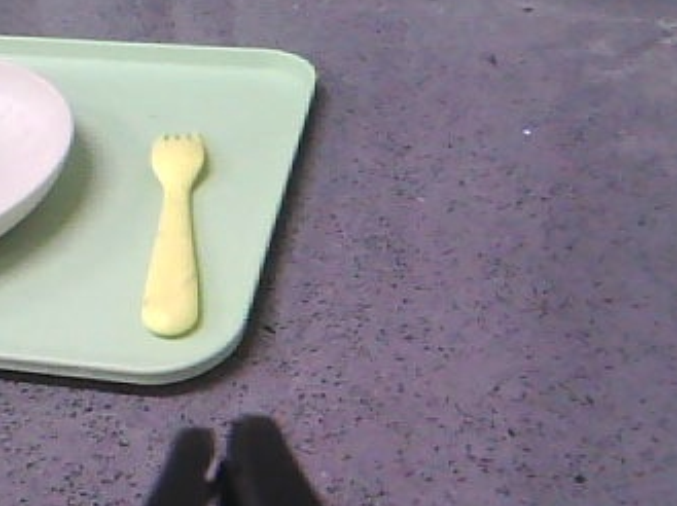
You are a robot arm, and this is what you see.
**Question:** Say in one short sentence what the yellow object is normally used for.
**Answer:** It is normally used for picking up and eating food.

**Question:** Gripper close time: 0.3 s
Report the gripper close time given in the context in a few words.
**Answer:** 0.3 s

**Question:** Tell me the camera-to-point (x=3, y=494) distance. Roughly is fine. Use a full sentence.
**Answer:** In this image, the depth of point (x=3, y=494) is roughly 13 inches.

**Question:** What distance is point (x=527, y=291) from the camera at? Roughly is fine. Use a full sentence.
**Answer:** Point (x=527, y=291) appears at a camera distance of 17 inches.

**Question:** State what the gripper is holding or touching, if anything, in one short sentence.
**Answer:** The gripper doesn't appear to be holding or touching any object.

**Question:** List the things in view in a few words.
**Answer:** Yellow fork, green tray, pink dish, speckled purple-grey surface, dark gripper tips

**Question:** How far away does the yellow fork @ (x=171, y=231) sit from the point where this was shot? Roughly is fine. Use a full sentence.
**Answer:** Seen from the camera, the yellow fork @ (x=171, y=231) lies at a depth of 17 inches.

